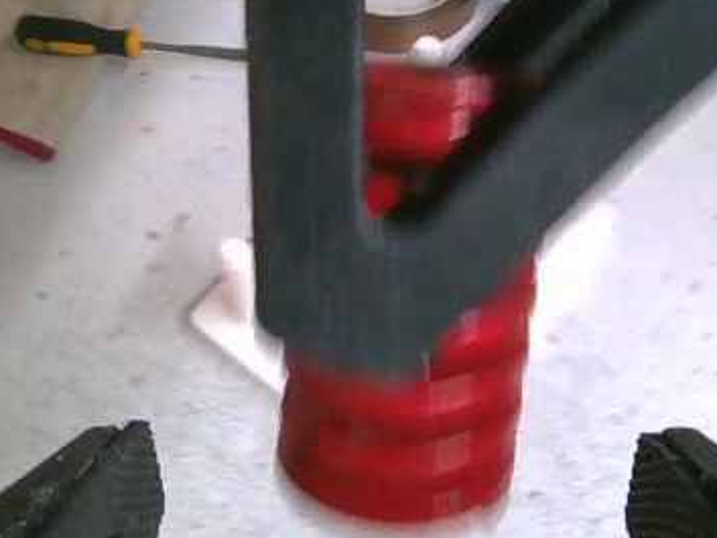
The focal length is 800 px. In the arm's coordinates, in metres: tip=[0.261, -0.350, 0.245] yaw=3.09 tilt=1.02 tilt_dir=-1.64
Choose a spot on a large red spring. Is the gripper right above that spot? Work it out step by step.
Large red spring: at (350, 429)
Spot straight below the gripper: (402, 474)
Error right in the image ≈ -0.006 m
Error up in the image ≈ 0.002 m
Image right, in the arm's axes = (cos(yaw), sin(yaw)) = (cos(3.09), sin(3.09)) = (-0.999, 0.052)
Image up, in the arm's axes = (-sin(yaw), cos(yaw)) = (-0.052, -0.999)
Move = error right · image right + error up · image up = -0.006 · (-0.999, 0.052) + 0.002 · (-0.052, -0.999) = (0.006, -0.002) m
Goal = tip + move = (0.261, -0.350) + (0.006, -0.002) = (0.267, -0.352) m
Length of the move = √(0.006² + (-0.002)²) = 0.006 m
Lined up (within 0.02 m)? 0.006 < 0.02, so yes
